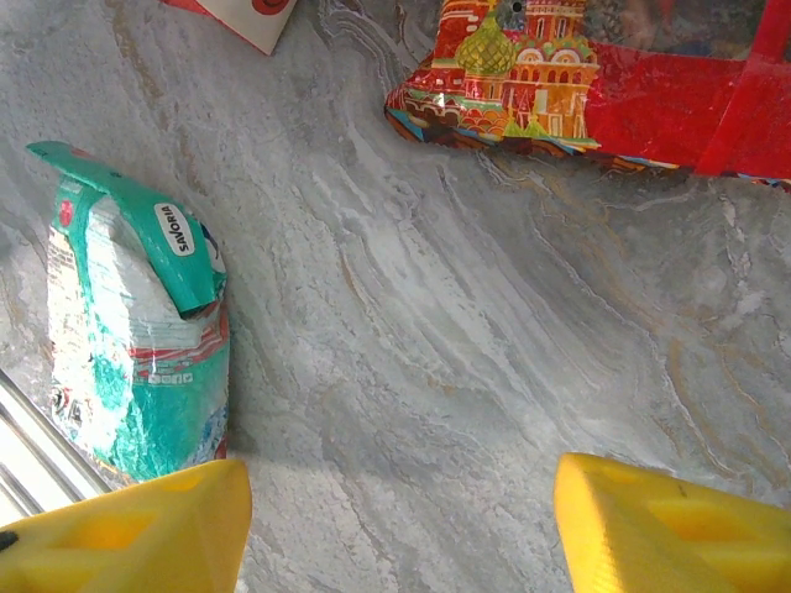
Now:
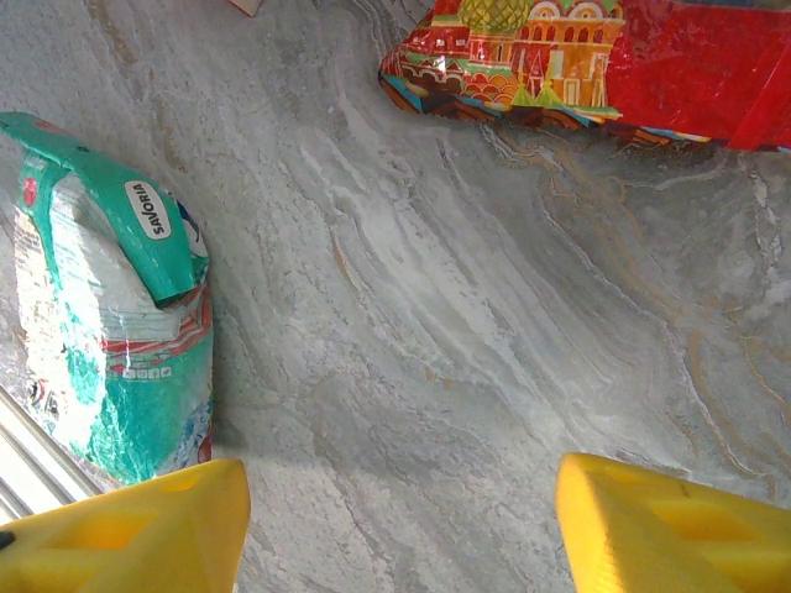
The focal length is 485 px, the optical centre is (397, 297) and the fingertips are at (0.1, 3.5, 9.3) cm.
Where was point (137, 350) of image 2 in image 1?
[162, 357]
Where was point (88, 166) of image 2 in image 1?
[121, 189]
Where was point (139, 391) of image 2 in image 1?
[163, 395]
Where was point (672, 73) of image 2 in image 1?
[642, 110]
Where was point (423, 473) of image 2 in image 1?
[425, 476]
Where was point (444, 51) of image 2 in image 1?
[443, 89]
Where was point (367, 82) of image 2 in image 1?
[374, 114]
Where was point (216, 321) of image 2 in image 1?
[232, 333]
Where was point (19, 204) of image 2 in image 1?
[54, 224]
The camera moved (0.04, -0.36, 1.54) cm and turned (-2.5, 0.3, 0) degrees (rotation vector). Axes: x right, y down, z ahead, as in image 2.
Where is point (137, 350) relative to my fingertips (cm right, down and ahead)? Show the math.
Match in image 1: (162, 357)
Lens distortion: small
With the camera's turn undone = (162, 357) rotated by (2.5, -0.3, 0) degrees = (160, 336)
Disparity in x = 160 - 137 = 23 px
Pixels from centre = 160 - 397 = -237 px
Depth = (focal length × move right - pixels from centre × move ahead) / disparity = (485 × 0.04 - (-237) × 1.54) / 23 = (19.4 - (-364.98)) / 23 = 384.38 / 23 = 16.7 cm
Right of the camera = (x - centre x) × depth / focal length = (137 - 397) × 16.7 / 485 = -9.0 cm
Down from the camera = (y - centre y) × depth / focal length = (350 - 297) × 16.7 / 485 = 1.8 cm
From the fingertips = (right, down, depth) - fingertips = (-9.0, 1.8, 16.7) - (0.1, 3.5, 9.3) = (-9.1, -1.7, 7.4) cm
If I closed now, would that point be between the fingertips? no
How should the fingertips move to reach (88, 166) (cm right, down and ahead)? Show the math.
Match in image 1: (121, 189)
Lens distortion: small
With the camera's turn undone = (121, 189) rotated by (2.5, -0.3, 0) degrees = (115, 166)
Disparity in x = 115 - 88 = 27 px
Pixels from centre = 115 - 397 = -282 px
Depth = (focal length × move right - pixels from centre × move ahead) / disparity = (485 × 0.04 - (-282) × 1.54) / 27 = (19.4 - (-434.28)) / 27 = 453.68 / 27 = 16.8 cm
Right of the camera ≈ -10.9 cm
Down from the camera ≈ -4.6 cm
From the fingertips = (right, down, depth) - fingertips = (-10.9, -4.6, 16.8) - (0.1, 3.5, 9.3) = (-11.0, -8.1, 7.5) cm
If I closed now, would that point be between the fingertips? no
